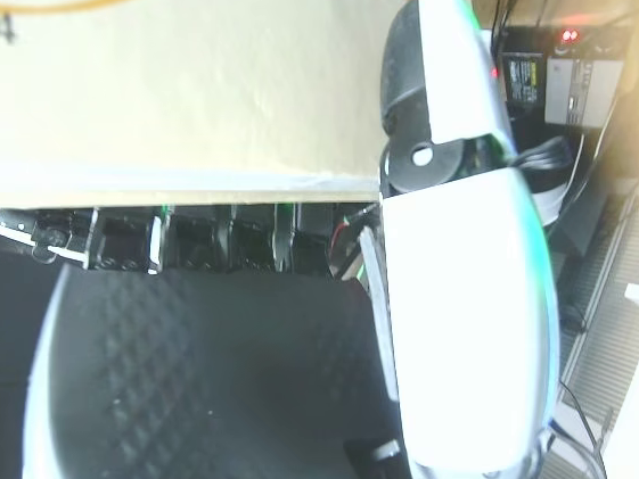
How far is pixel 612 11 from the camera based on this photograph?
49.2 cm

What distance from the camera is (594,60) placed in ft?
1.701

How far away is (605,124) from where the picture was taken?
2.073 feet

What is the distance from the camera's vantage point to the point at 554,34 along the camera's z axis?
536 mm

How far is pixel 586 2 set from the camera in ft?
1.665

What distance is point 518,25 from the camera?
0.565 m

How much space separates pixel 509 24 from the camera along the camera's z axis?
577 millimetres
